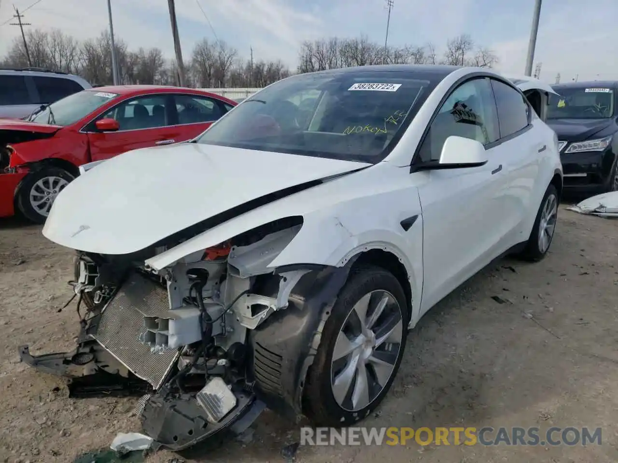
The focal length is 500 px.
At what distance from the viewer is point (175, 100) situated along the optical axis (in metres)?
6.84

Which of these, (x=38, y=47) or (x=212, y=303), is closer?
(x=212, y=303)

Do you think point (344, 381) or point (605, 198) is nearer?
point (344, 381)

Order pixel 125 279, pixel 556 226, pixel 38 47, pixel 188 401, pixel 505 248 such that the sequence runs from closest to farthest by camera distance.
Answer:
pixel 188 401
pixel 125 279
pixel 505 248
pixel 556 226
pixel 38 47

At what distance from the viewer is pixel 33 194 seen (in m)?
5.77

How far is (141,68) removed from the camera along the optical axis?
6378 cm

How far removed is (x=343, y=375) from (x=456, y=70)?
2.20 meters

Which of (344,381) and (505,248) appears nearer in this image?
(344,381)

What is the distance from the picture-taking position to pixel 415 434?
244cm

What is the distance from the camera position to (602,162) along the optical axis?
23.6ft

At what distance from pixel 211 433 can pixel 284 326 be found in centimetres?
52

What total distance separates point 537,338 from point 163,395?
254 cm

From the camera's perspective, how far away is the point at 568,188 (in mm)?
7543

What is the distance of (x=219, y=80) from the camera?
57438 millimetres

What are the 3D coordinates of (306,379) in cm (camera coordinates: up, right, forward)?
(-64, -1, 213)

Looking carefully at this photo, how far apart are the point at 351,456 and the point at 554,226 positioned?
380 centimetres

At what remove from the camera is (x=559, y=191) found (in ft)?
16.3

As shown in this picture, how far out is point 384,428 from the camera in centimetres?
247

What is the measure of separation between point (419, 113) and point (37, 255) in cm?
393

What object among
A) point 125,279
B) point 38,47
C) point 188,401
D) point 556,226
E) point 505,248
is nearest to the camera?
point 188,401

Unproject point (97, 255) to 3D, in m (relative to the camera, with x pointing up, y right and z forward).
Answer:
(-0.12, -1.10, 2.57)

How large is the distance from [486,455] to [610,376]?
1173 millimetres

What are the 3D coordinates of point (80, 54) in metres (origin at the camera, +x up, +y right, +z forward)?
(23.10, -29.69, 64.56)
